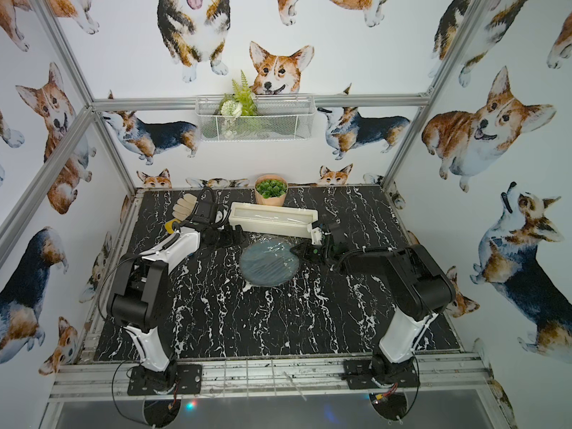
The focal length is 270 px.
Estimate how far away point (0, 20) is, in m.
0.614
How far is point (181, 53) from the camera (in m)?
0.840
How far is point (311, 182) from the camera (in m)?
1.276
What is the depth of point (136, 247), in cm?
104.7
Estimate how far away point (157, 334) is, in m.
0.573
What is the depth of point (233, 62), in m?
0.868
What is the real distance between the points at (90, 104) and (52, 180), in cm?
35.0
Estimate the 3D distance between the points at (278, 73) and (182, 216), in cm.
65.9
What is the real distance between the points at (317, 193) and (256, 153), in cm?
34.5
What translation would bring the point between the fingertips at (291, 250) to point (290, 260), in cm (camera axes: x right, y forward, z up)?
-0.6, -2.8, -3.3
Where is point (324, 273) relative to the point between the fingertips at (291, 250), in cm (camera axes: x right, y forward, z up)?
11.7, -2.5, -8.0
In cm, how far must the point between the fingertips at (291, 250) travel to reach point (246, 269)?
17.9
